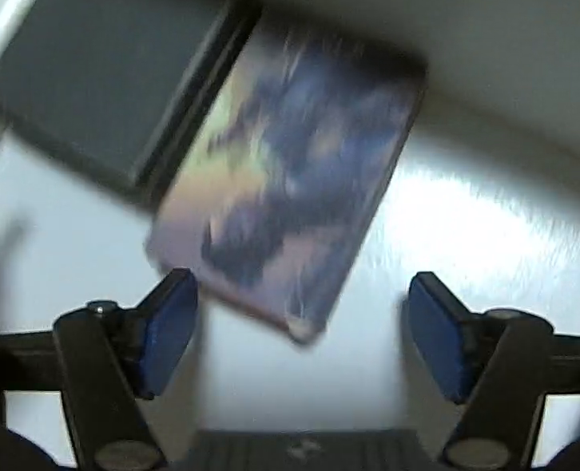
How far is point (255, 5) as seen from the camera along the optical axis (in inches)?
7.27

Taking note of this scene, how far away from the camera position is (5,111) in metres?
0.182

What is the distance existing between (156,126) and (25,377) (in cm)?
10.3

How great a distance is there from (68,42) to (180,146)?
0.053m

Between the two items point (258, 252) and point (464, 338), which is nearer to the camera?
point (464, 338)

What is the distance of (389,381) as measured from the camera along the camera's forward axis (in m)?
0.184

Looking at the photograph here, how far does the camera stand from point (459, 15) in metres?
0.144

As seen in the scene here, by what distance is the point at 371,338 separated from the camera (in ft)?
0.612

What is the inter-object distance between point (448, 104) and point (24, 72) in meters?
0.143

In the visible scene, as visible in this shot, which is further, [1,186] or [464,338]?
[1,186]

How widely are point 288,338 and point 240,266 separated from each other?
0.032 meters

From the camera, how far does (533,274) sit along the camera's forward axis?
0.595 feet

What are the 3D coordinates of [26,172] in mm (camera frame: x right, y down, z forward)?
(-98, -21, 208)

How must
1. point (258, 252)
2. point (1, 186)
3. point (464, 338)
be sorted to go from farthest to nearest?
1. point (1, 186)
2. point (258, 252)
3. point (464, 338)

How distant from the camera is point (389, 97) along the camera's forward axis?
178 mm

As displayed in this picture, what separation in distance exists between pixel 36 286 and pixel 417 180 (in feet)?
0.451

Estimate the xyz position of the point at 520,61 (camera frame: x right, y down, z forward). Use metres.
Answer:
(0.063, -0.046, 0.149)

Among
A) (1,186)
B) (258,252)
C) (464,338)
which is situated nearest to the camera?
(464,338)

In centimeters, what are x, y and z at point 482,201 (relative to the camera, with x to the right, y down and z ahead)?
(6.2, -1.0, 18.7)

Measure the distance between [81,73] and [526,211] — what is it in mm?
151

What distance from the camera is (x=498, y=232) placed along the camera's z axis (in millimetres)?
185

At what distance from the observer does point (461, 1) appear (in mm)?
137

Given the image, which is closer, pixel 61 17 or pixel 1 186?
pixel 61 17
